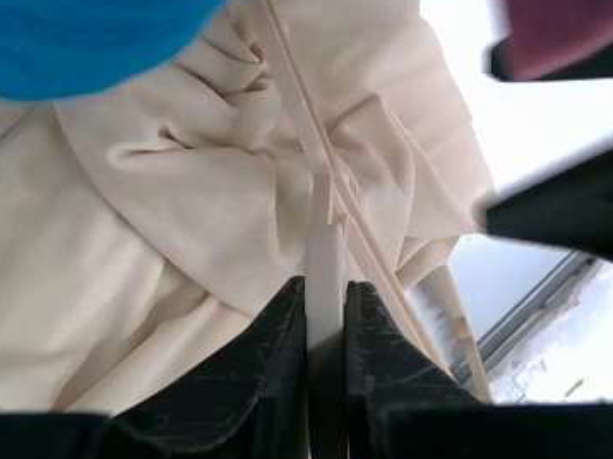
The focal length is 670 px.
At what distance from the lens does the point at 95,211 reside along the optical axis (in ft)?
0.908

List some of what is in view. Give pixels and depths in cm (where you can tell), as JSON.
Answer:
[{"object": "hanger", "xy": [288, 59]}, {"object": "trousers", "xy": [146, 228], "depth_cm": 28.4}]

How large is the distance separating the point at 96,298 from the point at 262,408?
208mm

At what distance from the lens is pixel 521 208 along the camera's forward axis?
169mm

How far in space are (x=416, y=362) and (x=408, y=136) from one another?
0.210 metres

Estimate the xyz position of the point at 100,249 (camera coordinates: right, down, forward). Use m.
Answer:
(-0.082, 0.008, 0.273)

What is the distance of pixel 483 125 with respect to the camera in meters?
0.358

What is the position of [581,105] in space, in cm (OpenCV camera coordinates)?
(16.4, -7.4, 38.7)

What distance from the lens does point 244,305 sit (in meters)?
0.296

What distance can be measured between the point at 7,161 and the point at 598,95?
322 mm

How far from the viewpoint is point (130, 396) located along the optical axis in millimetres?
267

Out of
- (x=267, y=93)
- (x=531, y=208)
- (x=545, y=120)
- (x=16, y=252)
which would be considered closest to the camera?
(x=531, y=208)

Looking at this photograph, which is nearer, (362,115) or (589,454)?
(589,454)

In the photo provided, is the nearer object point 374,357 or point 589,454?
point 589,454

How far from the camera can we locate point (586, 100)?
1.273 feet

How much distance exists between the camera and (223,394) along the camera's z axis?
0.084 m

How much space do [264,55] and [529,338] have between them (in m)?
0.237

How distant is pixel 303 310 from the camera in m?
0.119
